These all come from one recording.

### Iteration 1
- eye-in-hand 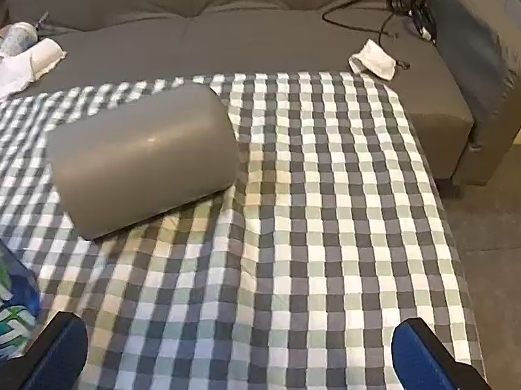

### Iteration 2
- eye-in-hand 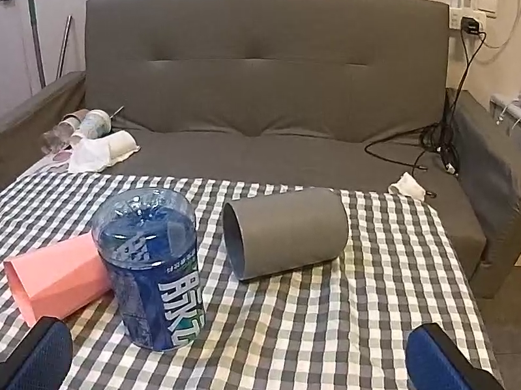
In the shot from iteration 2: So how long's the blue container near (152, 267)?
Approximately 12.0 cm.
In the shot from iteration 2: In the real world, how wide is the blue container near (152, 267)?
Approximately 6.2 cm.
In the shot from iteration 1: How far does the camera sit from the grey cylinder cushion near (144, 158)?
Approximately 20.7 cm.
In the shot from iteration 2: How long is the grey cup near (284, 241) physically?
Approximately 11.8 cm.
